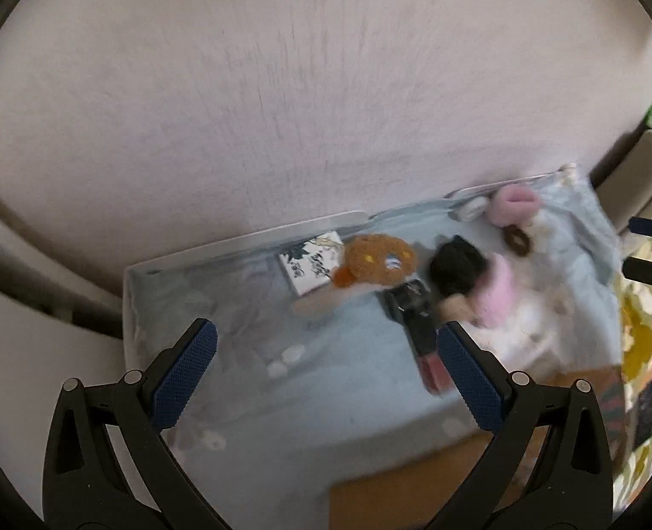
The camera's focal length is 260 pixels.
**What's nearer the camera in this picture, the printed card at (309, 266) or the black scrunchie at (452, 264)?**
Should be the black scrunchie.

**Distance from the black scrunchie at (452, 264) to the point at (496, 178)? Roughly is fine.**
Roughly 15 centimeters in a straight line.

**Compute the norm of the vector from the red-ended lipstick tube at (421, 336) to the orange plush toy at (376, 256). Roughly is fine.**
My estimate is 9 centimeters.

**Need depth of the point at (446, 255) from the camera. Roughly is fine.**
Around 24 centimeters.

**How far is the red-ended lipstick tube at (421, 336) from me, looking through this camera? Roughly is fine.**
About 23 centimeters.

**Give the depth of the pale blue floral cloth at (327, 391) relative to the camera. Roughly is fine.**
23 centimeters, roughly.

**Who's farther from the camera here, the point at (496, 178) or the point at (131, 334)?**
The point at (496, 178) sits farther back.

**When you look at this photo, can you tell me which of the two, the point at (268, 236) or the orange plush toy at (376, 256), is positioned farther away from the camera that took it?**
It would be the point at (268, 236).

